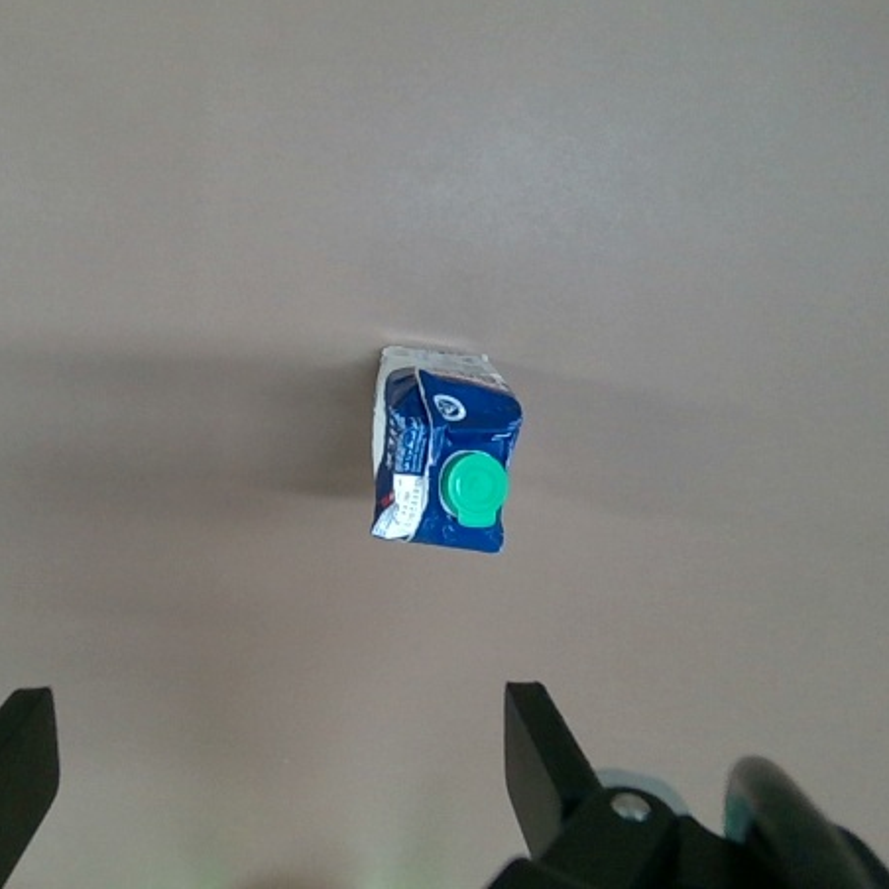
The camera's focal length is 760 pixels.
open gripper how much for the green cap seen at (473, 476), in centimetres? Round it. 3 cm
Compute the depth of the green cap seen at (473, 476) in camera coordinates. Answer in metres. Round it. 0.36 m
